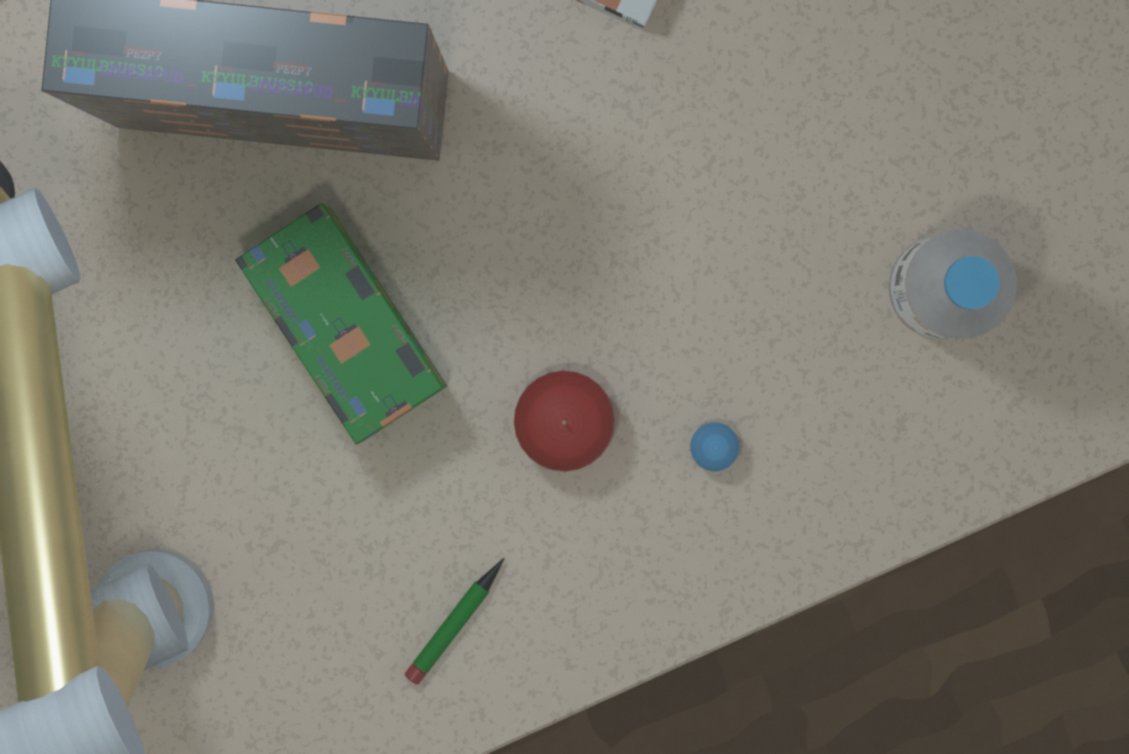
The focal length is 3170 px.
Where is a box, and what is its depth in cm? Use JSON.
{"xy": [250, 73], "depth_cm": 165.7}
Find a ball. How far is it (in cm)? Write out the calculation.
Pixel: (714, 447)
Edge pixels: (714, 422), (714, 471)
Size in pixels = 471 - 422 = 49 px
Actual size ~ 2.9 cm
Depth = focal length * actual size / size in pixels = 3170 * 2.9 / 49 = 187.6 cm
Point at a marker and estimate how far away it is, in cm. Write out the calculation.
Pixel: (452, 626)
Edge pixels: (410, 680), (504, 558)
Size in pixels = sqrt((504 - 410)**2 + (680 - 558)**2) = 154 px
Actual size ~ 9.4 cm
Depth = focal length * actual size / size in pixels = 3170 * 9.4 / 154 = 193.5 cm
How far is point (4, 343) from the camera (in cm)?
159.6
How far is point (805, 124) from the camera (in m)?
1.94
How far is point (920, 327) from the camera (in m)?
1.88
